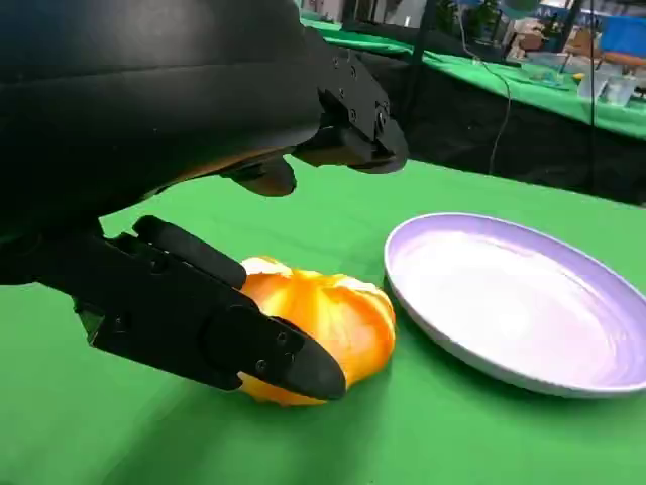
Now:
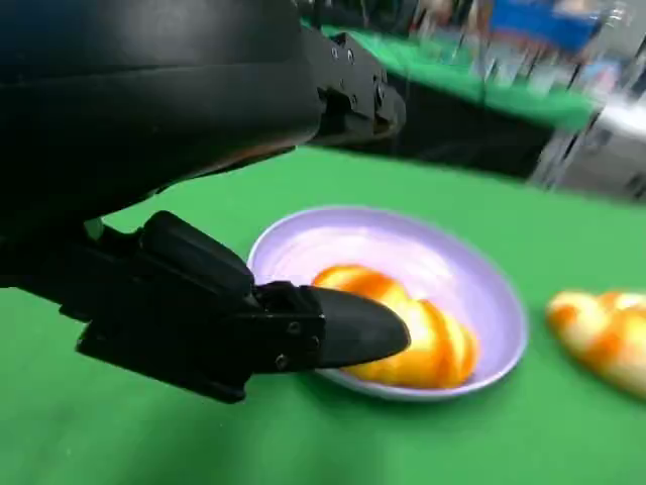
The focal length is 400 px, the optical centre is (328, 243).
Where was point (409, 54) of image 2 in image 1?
[510, 74]
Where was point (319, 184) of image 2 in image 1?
[431, 194]
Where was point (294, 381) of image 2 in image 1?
[433, 369]
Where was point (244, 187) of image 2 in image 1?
[362, 192]
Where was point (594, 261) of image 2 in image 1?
out of view
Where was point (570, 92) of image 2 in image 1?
out of view
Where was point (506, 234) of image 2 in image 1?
[633, 256]
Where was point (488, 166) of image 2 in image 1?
[592, 191]
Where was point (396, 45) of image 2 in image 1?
[496, 67]
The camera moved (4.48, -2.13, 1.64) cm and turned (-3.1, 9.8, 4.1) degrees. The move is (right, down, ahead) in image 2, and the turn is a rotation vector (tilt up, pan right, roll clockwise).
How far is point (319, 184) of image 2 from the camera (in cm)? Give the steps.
In image 1: (431, 194)
Lens distortion: small
With the camera's turn undone = (431, 194) rotated by (3.1, -9.8, -4.1) degrees = (357, 169)
Shift in x = 357 - 319 = 38 px
Pixels from centre = 357 - 328 = 29 px
Depth = (focal length * move right - pixels from centre * move ahead) / shift = (400 * 4.48 - 29 * 1.64) / 38 = (1792 - 47.56) / 38 = 1744.44 / 38 = 45.9 cm
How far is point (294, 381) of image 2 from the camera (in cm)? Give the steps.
In image 1: (433, 369)
Lens distortion: small
With the camera's turn undone = (433, 369) rotated by (3.1, -9.8, -4.1) degrees = (369, 337)
Shift in x = 369 - 294 = 75 px
Pixels from centre = 369 - 328 = 41 px
Depth = (focal length * move right - pixels from centre * move ahead) / shift = (400 * 4.48 - 41 * 1.64) / 75 = (1792 - 67.24) / 75 = 1724.76 / 75 = 23.0 cm
